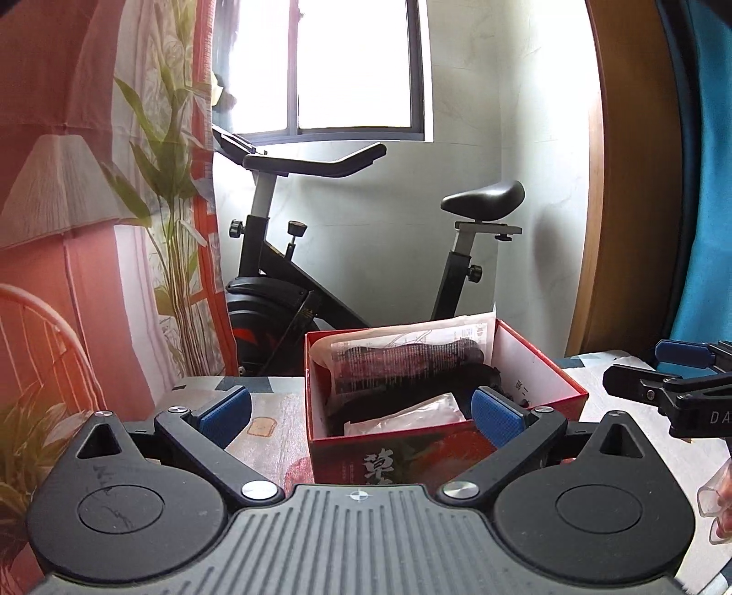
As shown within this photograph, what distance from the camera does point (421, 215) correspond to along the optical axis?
3.851 ft

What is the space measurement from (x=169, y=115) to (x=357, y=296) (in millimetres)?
908

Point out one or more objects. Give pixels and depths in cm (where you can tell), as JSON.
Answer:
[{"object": "smaller white packet", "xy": [407, 414], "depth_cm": 38.6}, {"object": "red box", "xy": [446, 414]}, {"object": "table", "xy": [692, 467]}, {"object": "exercise bike", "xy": [325, 304], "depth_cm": 97.8}]

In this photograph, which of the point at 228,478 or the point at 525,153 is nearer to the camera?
the point at 228,478

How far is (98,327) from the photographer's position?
35.9 cm

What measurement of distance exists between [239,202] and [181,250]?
607mm

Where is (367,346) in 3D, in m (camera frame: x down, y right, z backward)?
(0.049, 0.009, -0.444)

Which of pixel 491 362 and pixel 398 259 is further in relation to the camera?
pixel 398 259

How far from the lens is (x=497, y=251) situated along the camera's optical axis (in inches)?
48.08

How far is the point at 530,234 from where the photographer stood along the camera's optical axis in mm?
953

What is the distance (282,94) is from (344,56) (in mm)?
297

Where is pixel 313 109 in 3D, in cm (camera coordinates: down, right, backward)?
(-77.6, -18.3, -117.2)

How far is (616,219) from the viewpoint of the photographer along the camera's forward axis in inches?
22.83

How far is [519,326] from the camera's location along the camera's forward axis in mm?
1061

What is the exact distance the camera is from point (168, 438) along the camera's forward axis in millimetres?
76

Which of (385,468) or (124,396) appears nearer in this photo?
(385,468)

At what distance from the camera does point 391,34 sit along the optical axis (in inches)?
41.67

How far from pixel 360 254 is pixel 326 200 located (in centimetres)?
22.8
